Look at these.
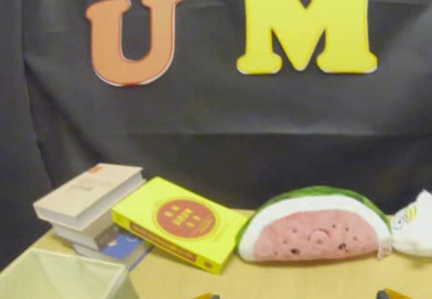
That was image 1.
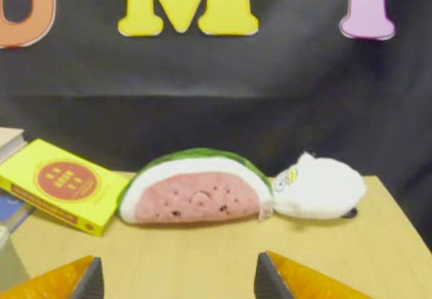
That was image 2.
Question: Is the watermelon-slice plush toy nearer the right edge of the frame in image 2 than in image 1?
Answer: No

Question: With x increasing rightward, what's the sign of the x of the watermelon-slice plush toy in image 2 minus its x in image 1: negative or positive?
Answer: Negative

